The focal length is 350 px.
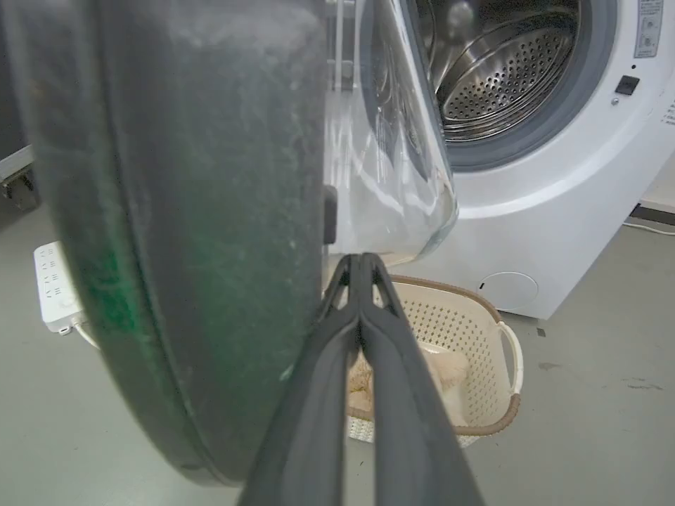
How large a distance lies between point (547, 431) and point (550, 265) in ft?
0.925

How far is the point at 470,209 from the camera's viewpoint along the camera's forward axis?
0.560 m

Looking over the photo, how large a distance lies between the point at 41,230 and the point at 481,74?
1099 mm

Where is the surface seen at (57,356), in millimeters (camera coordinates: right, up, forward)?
(-487, -180, 628)

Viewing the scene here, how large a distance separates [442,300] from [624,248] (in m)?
0.713

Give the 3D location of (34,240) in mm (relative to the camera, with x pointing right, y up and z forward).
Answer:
(-707, 29, 839)

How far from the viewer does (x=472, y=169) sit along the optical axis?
52.2 cm

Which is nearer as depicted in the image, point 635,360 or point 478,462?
point 478,462

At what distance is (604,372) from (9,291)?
120.1 cm

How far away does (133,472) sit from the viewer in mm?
501

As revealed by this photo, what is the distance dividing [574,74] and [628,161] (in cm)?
14.4

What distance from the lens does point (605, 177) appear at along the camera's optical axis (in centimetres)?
45.3

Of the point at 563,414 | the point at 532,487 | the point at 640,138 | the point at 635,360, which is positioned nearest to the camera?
the point at 640,138

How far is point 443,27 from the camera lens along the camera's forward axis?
704mm

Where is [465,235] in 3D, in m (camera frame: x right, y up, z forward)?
(0.221, 0.030, 0.584)

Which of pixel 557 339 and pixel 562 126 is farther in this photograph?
pixel 557 339

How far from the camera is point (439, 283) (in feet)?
1.871

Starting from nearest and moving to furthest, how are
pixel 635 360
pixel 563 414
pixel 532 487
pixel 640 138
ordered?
pixel 640 138 < pixel 532 487 < pixel 563 414 < pixel 635 360

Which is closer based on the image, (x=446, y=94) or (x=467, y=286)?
(x=467, y=286)

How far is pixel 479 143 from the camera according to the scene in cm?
51.2

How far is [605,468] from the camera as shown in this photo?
19.79 inches

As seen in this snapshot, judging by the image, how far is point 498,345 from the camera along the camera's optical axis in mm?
509

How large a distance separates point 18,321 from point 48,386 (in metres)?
0.179
